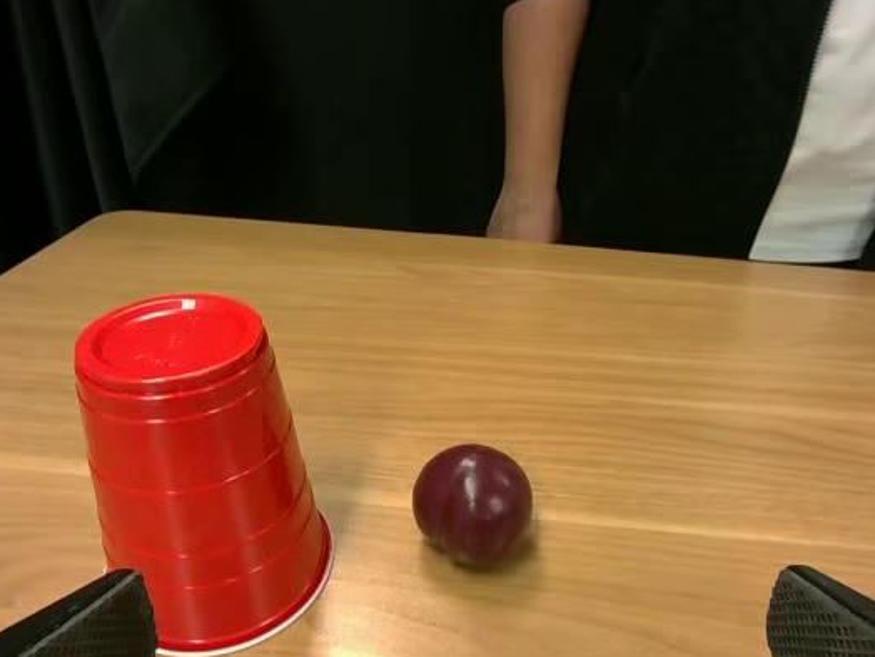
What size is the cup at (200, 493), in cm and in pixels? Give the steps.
Real span ≈ 13.5 cm
Edges: (141, 303), (248, 646)
Span in the image = √((248 - 141)² + (646 - 303)²) = 359 px
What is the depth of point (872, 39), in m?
0.530
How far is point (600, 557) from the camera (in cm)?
29.7
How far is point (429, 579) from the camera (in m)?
0.282
